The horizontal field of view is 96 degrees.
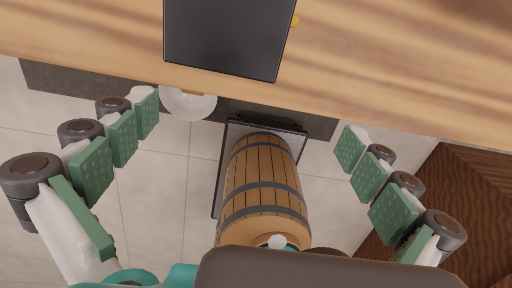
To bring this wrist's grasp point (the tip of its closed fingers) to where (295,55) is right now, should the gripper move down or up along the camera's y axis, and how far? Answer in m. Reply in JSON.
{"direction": "up", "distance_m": 0.127}

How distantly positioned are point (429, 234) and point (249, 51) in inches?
5.38

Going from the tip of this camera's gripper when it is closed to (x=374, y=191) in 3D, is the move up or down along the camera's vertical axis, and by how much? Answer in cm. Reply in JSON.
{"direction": "down", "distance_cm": 3.8}

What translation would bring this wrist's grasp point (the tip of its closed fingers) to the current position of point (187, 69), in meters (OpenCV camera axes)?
(-0.110, -0.107, 0.230)

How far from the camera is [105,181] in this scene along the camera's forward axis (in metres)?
0.094

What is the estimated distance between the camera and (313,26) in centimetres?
34.7

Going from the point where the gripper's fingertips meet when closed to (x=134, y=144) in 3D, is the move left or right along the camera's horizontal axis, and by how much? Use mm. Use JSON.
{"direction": "left", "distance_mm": 58}

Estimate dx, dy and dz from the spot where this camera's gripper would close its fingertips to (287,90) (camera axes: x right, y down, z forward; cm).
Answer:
(5.6, -7.8, 25.2)

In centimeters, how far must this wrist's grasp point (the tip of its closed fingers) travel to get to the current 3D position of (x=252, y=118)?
118.2

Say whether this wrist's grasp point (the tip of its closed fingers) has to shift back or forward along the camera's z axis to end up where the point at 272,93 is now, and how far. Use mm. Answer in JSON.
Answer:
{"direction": "forward", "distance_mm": 255}

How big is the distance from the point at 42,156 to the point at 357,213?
2.151m

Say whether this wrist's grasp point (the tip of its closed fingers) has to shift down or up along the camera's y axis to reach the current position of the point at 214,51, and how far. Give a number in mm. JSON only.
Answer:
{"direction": "up", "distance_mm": 48}

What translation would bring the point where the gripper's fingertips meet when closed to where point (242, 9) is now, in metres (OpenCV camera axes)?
(-0.007, -0.069, -0.006)

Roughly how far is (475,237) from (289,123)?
3.817 feet

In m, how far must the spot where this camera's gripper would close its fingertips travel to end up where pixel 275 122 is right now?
1.204

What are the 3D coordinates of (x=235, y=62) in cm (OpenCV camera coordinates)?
(-1.4, -5.6, 16.0)

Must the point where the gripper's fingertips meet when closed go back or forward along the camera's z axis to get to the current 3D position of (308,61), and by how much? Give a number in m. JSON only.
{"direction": "forward", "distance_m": 0.226}

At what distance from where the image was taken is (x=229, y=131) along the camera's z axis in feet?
4.244

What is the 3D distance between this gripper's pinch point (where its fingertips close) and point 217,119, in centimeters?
130.9

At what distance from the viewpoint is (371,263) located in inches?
1.03
